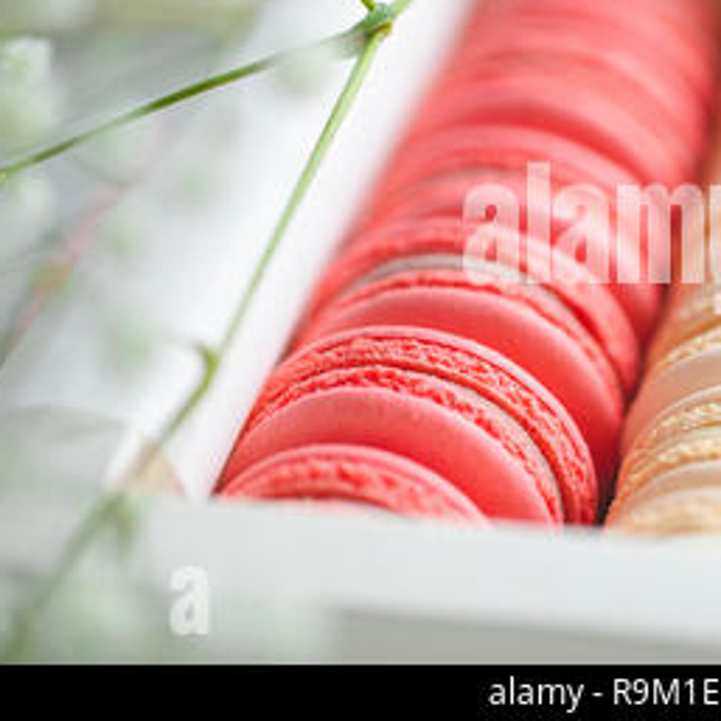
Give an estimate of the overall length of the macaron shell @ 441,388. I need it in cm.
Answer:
Around 4.4 cm
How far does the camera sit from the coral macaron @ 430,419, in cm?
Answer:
Around 30.9 cm
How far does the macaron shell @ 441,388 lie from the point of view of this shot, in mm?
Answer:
Around 315 mm
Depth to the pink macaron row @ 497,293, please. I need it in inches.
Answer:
Around 13.0 in
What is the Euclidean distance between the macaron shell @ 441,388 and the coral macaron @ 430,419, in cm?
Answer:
Around 0.7 cm
